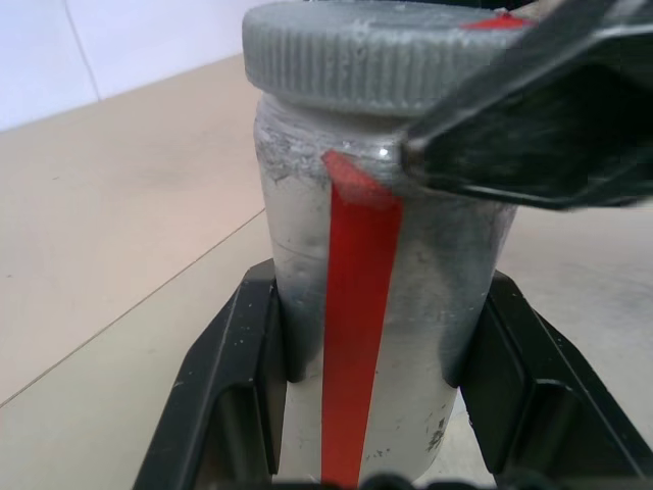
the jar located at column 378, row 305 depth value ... 61 mm.
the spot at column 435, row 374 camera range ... 74 mm.
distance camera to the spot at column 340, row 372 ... 70 mm.
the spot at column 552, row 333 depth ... 66 mm.
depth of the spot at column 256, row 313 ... 70 mm.
